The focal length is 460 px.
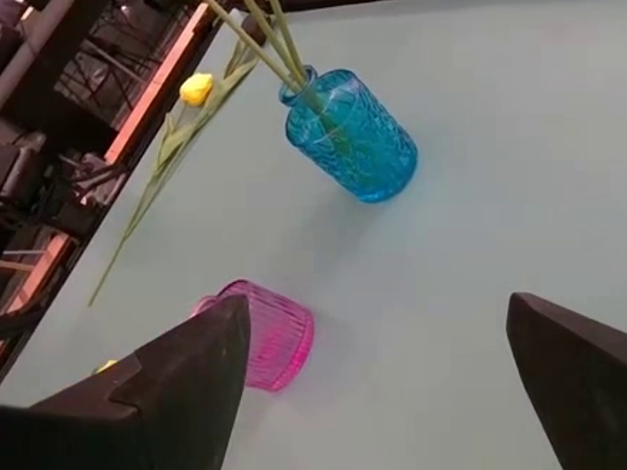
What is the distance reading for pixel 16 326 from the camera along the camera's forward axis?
624mm

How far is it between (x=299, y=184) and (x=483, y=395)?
246 mm

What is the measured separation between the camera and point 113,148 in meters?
0.758

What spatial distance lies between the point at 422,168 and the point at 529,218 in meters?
0.093

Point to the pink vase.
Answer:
(262, 338)

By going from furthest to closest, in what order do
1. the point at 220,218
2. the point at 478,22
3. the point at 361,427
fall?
the point at 220,218, the point at 478,22, the point at 361,427

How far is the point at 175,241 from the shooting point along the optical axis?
1.697ft

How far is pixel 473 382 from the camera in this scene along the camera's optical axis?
25.9 cm

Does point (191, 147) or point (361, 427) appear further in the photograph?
point (191, 147)

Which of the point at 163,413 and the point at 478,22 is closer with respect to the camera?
the point at 163,413

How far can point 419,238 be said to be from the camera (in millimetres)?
321

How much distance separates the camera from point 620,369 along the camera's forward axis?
0.066 metres

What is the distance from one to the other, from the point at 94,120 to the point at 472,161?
842 millimetres

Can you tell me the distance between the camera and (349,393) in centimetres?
30.6

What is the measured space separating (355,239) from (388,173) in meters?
0.058

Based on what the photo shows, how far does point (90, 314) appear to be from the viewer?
1.847 ft

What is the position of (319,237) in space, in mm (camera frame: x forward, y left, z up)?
(383, -6, -2)

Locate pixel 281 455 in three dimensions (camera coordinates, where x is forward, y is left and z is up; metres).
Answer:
(0.319, 0.021, -0.152)
